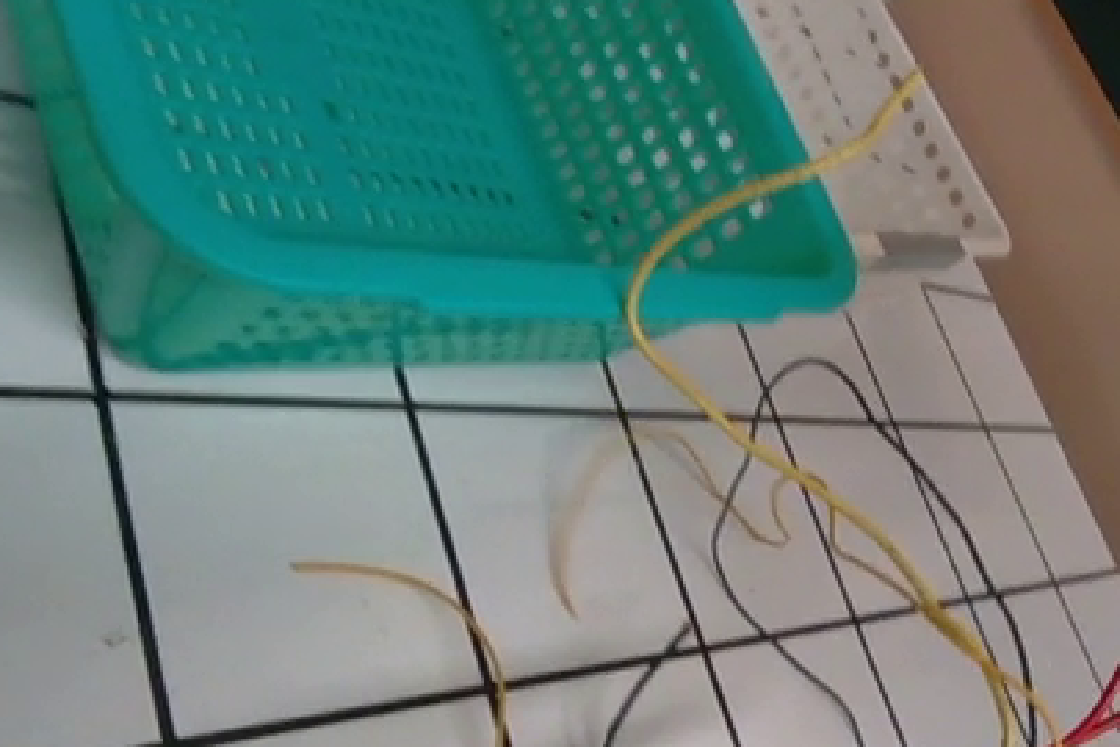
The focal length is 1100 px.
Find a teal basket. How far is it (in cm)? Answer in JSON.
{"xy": [383, 92], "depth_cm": 42.7}
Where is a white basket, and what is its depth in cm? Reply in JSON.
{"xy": [836, 53], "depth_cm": 62.3}
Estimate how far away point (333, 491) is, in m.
0.34
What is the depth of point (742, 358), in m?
0.52
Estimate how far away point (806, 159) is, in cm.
40.4
